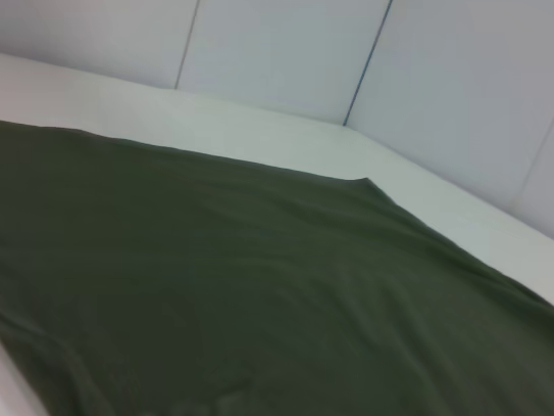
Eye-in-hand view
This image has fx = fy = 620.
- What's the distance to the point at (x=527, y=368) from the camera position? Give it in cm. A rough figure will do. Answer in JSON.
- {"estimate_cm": 44}
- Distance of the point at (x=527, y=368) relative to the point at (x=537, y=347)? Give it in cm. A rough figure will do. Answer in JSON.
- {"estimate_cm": 5}
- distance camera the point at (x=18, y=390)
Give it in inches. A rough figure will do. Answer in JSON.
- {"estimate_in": 10}
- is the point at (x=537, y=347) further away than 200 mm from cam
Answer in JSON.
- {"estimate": true}
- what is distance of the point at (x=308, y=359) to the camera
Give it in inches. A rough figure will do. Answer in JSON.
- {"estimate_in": 14}
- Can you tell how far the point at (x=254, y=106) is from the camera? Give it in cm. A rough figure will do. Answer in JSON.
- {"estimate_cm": 109}
